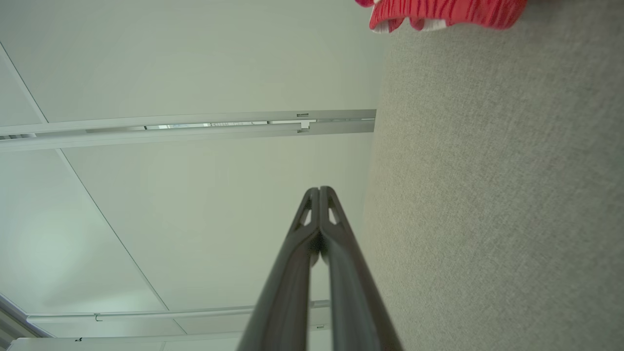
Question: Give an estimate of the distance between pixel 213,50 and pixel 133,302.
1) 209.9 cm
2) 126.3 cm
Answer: 2

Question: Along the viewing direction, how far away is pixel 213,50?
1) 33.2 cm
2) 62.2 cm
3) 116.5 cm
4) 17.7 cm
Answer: 2

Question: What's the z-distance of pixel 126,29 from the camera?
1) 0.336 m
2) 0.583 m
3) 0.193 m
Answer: 2

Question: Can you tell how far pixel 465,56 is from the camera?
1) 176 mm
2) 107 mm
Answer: 1

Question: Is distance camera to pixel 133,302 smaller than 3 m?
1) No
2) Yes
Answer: 2

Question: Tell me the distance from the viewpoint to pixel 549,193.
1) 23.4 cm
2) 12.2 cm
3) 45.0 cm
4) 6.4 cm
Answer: 2

